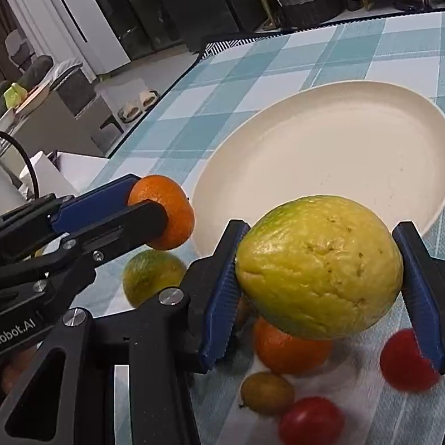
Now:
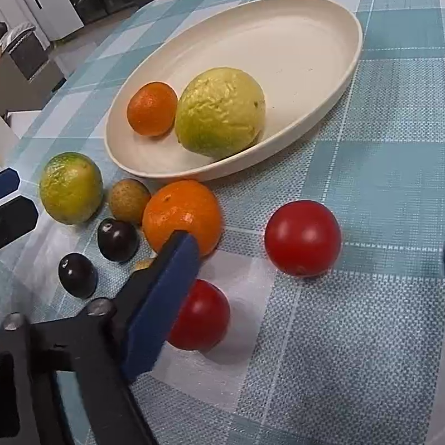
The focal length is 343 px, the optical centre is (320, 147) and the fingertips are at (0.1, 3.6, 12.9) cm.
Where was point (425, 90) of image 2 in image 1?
out of view
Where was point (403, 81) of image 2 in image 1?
out of view
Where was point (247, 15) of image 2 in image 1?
[327, 97]
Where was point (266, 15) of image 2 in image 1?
[347, 98]
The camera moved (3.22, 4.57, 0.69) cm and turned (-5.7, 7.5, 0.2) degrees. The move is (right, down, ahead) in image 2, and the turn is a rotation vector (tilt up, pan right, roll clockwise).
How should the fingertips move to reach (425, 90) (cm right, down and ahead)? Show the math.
In image 1: out of view, so can't triangulate
Depth ≈ 19.7 cm
Right of the camera ≈ 6.3 cm
Down from the camera ≈ -3.4 cm
Offset = (right, down, depth) - fingertips = (6.3, -3.4, 19.7) - (0.1, 3.6, 12.9) = (6.2, -7.0, 6.8) cm
Would the fingertips close on that exact spot? no
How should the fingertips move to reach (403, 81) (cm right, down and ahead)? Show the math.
In image 1: out of view, so can't triangulate
Depth ≈ 20.7 cm
Right of the camera ≈ 5.2 cm
Down from the camera ≈ -4.1 cm
Offset = (right, down, depth) - fingertips = (5.2, -4.1, 20.7) - (0.1, 3.6, 12.9) = (5.1, -7.7, 7.8) cm
Would the fingertips close on that exact spot? no
